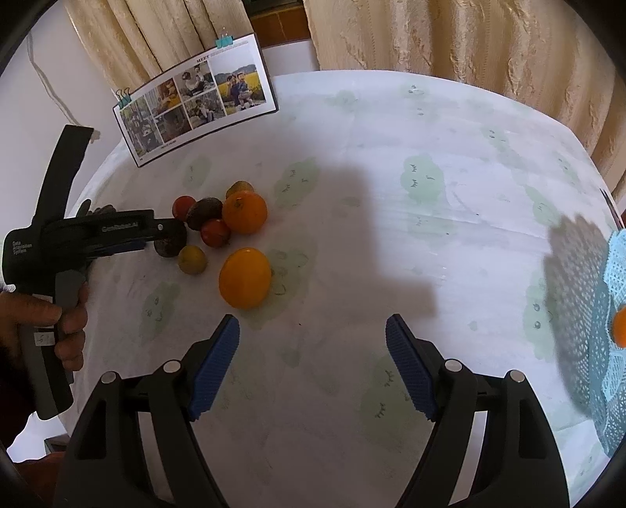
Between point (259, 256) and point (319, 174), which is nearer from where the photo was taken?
point (259, 256)

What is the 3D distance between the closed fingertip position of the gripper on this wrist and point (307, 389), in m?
0.051

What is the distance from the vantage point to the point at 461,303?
14.3 centimetres

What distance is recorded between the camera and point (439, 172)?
0.666 feet

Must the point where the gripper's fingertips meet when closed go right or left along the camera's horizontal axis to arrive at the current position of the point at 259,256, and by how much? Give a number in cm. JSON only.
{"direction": "left", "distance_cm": 3.7}

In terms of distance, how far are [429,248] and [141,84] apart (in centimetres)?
103.8

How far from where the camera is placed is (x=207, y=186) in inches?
10.34

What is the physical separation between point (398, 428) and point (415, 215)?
162mm

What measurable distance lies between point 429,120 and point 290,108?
0.673 ft

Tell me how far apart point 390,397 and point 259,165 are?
0.260 m

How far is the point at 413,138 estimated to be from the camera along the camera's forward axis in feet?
0.767

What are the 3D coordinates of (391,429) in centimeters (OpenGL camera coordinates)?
(5.0, -10.8, -11.5)

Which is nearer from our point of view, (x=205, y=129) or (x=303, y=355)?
(x=303, y=355)

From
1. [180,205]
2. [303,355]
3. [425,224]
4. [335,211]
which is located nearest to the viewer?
[303,355]

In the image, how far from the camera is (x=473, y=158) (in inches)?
8.06

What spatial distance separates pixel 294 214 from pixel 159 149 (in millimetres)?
333

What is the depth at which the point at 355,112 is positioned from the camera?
28.0 centimetres

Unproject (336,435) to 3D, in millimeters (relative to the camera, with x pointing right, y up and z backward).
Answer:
(16, -113, -120)

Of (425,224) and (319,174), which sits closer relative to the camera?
(425,224)

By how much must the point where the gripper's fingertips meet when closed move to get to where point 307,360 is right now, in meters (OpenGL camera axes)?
(-0.003, -0.032, -0.020)

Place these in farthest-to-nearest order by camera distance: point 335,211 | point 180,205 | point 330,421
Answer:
point 180,205 → point 335,211 → point 330,421

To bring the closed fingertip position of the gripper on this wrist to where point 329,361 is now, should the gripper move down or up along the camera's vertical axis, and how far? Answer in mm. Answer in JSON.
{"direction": "down", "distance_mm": 32}

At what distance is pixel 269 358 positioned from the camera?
0.507ft

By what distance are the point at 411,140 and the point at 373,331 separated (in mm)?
212

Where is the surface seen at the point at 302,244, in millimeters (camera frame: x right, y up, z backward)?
(-6, 9, -194)

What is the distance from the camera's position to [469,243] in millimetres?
163

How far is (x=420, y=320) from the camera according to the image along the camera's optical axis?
14.5 cm
